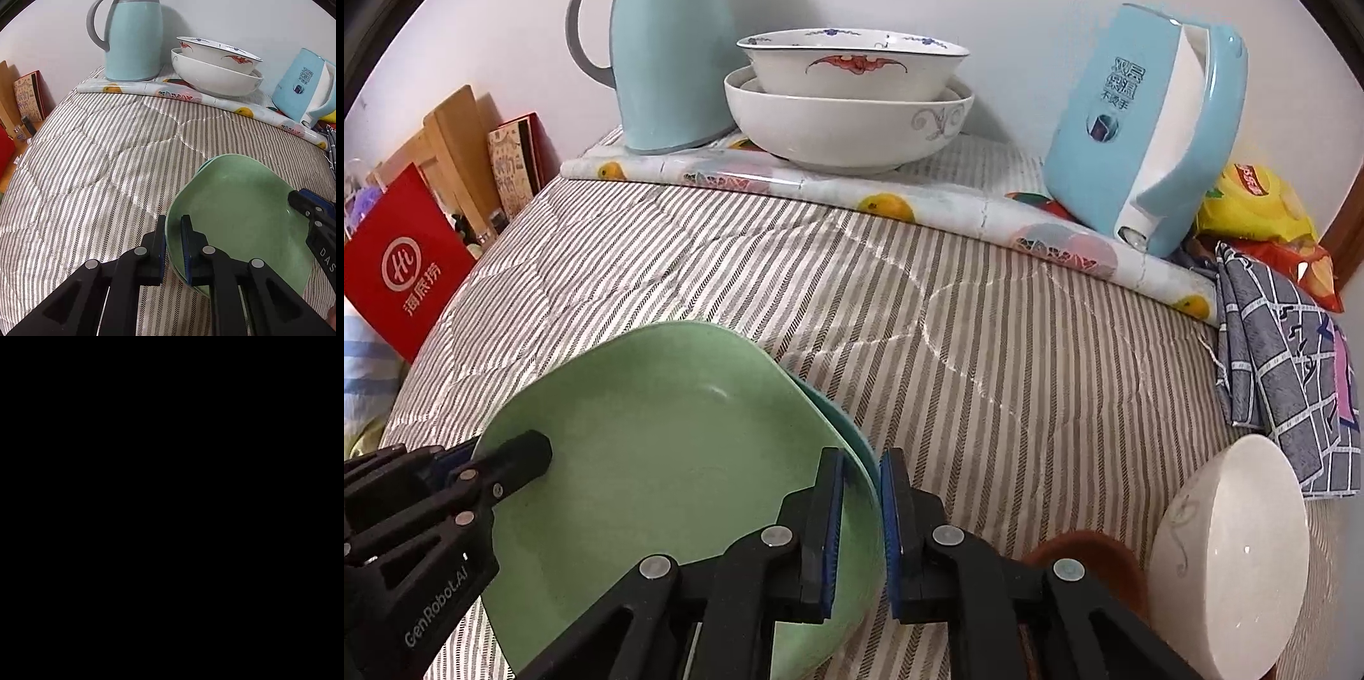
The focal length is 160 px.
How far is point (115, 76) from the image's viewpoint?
28.0cm

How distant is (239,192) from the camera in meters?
0.15

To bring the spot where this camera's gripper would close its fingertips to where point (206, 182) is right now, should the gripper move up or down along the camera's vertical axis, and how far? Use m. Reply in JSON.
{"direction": "up", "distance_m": 0.031}

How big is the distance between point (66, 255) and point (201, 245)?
0.14 m

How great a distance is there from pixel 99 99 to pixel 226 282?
12.28 inches

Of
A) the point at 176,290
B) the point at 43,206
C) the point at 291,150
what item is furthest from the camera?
the point at 291,150

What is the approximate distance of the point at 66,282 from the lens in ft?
0.15

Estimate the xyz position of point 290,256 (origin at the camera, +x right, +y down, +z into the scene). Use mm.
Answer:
(133, 93, 115)

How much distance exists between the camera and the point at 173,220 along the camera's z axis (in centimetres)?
11.3

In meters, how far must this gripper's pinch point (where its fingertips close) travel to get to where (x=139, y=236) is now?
0.04

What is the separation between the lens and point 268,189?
15.0cm

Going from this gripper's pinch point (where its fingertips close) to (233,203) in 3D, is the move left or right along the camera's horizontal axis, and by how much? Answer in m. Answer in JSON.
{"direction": "right", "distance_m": 0.062}

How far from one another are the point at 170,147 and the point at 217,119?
4.20 inches

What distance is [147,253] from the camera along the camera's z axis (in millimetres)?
72

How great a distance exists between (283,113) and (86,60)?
22.74 inches

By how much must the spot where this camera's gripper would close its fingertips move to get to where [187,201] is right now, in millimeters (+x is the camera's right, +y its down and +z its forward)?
(12, -17, 2)

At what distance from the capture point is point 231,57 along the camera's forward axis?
198mm

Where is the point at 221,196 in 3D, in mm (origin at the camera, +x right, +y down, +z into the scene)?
(52, 28, 149)

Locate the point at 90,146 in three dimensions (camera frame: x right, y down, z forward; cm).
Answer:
(-10.6, -3.0, 19.9)

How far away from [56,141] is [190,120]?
0.702ft

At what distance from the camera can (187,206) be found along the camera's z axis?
13.1 cm

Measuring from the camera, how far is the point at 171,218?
0.11 metres

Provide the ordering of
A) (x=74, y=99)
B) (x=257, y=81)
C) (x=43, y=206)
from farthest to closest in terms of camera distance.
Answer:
1. (x=74, y=99)
2. (x=257, y=81)
3. (x=43, y=206)

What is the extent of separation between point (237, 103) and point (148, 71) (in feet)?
0.63

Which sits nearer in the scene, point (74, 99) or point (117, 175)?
point (117, 175)

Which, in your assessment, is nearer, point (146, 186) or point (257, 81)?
point (146, 186)

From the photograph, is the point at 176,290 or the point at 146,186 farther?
the point at 146,186
